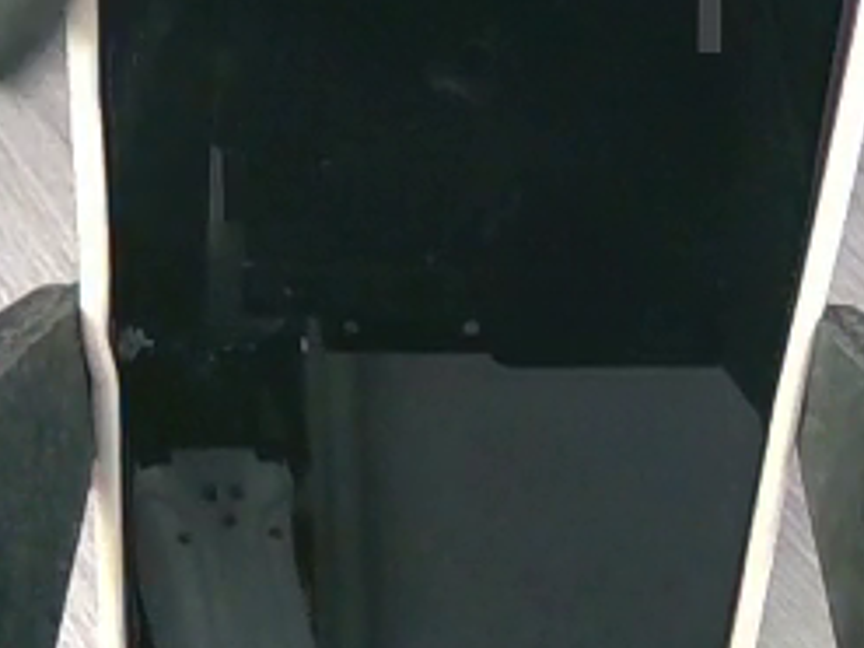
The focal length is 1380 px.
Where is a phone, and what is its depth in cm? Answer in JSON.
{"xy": [477, 22], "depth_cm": 12.6}
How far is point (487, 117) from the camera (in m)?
0.129
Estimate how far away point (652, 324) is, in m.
0.137
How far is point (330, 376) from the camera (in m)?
0.140
